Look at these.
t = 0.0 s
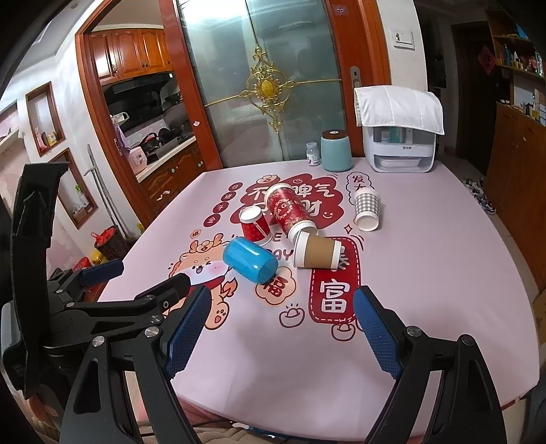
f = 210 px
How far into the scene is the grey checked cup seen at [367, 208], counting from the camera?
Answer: approx. 43.9 cm
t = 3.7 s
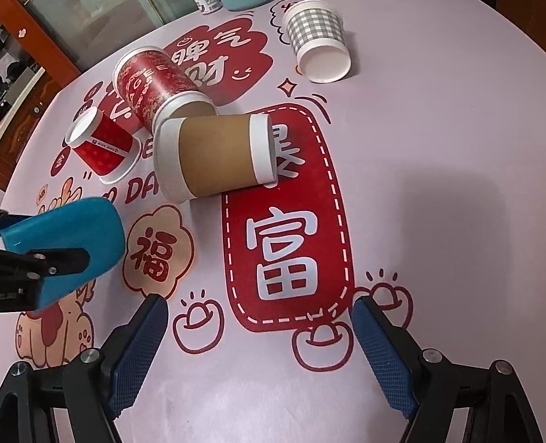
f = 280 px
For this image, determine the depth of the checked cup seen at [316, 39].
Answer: approx. 22.0 cm
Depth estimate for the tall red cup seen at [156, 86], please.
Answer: approx. 22.9 cm
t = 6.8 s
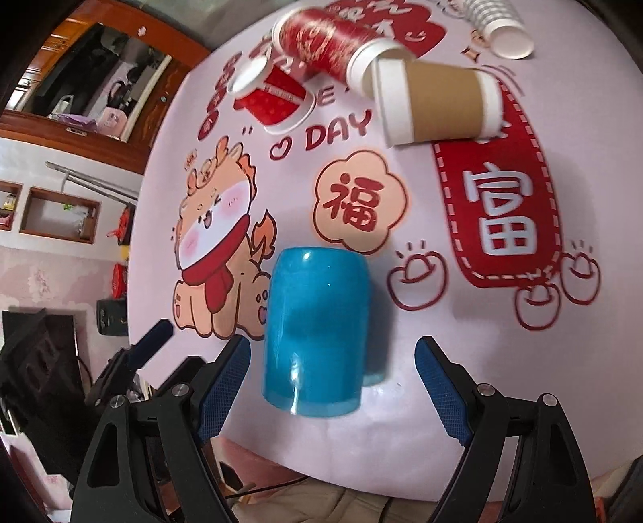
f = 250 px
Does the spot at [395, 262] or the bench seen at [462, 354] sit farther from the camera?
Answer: the spot at [395, 262]
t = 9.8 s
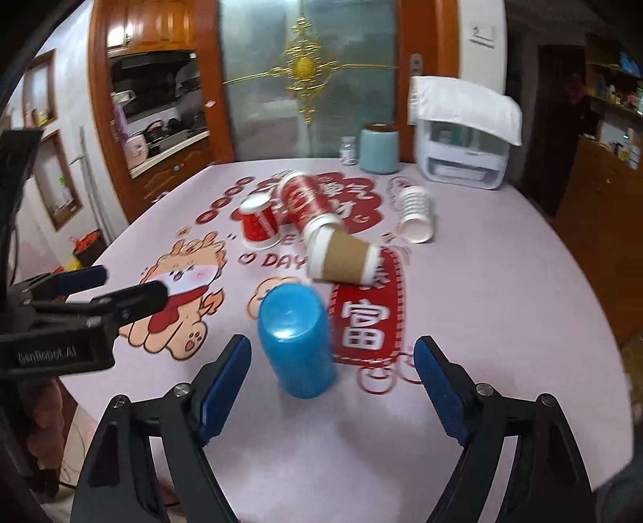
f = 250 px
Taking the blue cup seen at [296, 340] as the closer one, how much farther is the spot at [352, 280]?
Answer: approx. 15.0 cm
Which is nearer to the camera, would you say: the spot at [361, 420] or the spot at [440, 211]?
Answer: the spot at [361, 420]
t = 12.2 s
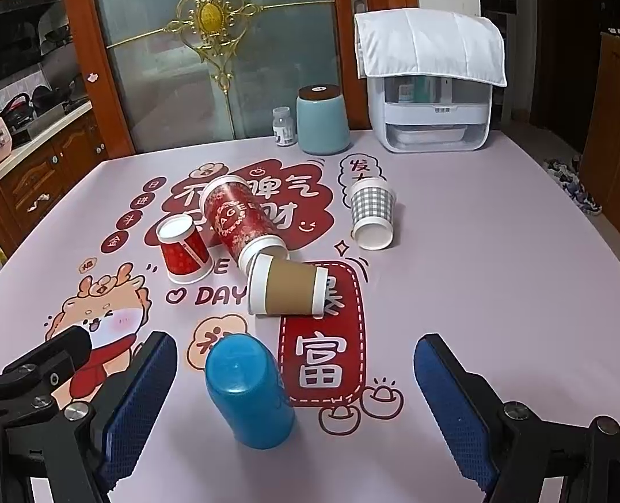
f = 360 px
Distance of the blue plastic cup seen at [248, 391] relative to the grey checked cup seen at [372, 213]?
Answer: approx. 30.1 cm
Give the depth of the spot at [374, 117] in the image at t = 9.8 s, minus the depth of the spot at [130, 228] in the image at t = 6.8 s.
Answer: -35.6 cm
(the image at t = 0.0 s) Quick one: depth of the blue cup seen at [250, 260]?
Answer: approx. 39.5 cm
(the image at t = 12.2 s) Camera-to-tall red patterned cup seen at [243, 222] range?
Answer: approx. 45.1 cm
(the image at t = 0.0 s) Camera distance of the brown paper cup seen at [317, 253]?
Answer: approx. 37.9 cm
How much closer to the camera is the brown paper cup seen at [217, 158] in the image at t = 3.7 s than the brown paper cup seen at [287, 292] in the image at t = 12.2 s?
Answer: 19.3 cm
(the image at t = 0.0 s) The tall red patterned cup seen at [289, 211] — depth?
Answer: approx. 46.1 cm
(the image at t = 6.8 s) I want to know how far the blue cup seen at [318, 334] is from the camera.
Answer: approx. 13.6 cm
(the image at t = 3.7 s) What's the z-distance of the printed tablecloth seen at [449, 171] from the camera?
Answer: approx. 19.1 cm
